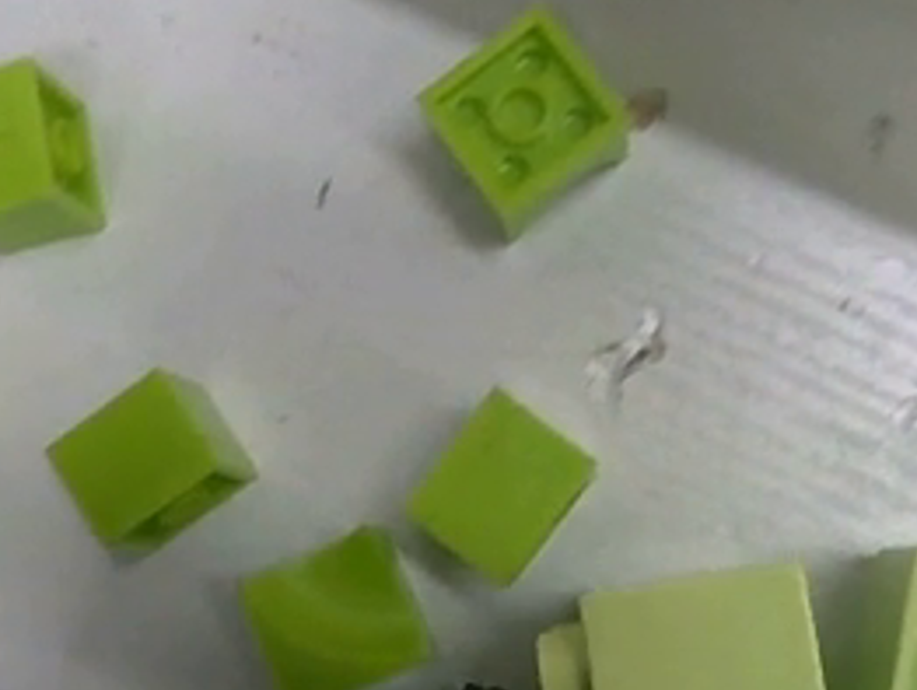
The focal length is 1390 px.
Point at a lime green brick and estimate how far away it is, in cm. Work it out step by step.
Pixel: (152, 464)
Edge pixels: (79, 511), (217, 415)
Size in pixels = √((217 - 79)² + (511 - 415)²) = 168 px
Real size ≈ 1.8 cm
Depth = focal length · real size / size in pixels = 1390 · 1.8 / 168 = 14.9 cm
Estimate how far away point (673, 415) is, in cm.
14.8
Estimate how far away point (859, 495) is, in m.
0.144
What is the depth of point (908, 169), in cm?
14.3
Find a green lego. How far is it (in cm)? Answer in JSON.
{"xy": [12, 141], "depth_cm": 15.0}
